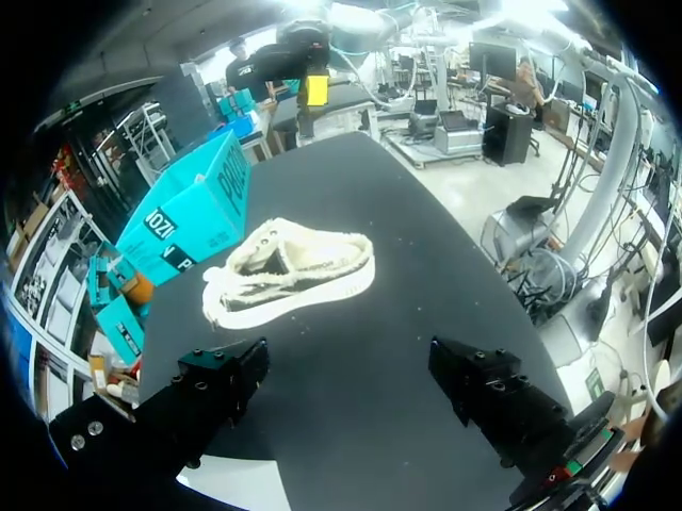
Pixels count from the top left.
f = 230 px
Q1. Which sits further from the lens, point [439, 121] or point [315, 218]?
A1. Point [439, 121]

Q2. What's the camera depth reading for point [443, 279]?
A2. About 288 millimeters

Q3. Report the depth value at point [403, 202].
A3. About 398 millimeters

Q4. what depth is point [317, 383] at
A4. About 237 millimeters

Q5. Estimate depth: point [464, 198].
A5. About 1420 millimeters

